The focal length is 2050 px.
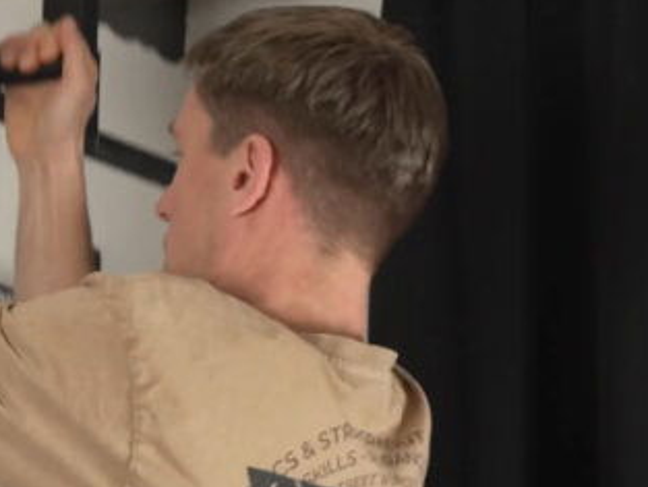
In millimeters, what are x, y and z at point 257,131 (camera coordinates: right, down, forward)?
(-53, -90, 1651)

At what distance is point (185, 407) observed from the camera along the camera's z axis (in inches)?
57.7

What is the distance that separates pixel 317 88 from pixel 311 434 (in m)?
0.28

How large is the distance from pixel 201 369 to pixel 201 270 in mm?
196

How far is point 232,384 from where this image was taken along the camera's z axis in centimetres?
149

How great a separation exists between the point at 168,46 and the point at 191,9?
0.19 ft

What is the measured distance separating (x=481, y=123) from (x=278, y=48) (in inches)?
22.0

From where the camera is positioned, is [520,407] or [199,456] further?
[520,407]

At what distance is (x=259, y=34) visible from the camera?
5.54 feet

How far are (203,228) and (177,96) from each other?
83cm

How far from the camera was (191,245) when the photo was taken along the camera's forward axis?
1.67 m

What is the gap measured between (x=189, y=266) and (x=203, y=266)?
2 cm

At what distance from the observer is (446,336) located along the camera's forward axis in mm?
2154

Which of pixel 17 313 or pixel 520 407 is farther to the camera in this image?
pixel 520 407

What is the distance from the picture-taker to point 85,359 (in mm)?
1460

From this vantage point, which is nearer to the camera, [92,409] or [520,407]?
[92,409]

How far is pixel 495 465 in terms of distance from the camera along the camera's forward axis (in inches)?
81.9

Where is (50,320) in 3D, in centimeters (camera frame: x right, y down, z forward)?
(-20, 6, 147)

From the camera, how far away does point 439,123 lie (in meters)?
1.72

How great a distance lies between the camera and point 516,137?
7.10 feet

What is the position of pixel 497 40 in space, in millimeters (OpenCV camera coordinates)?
(184, -216, 2211)
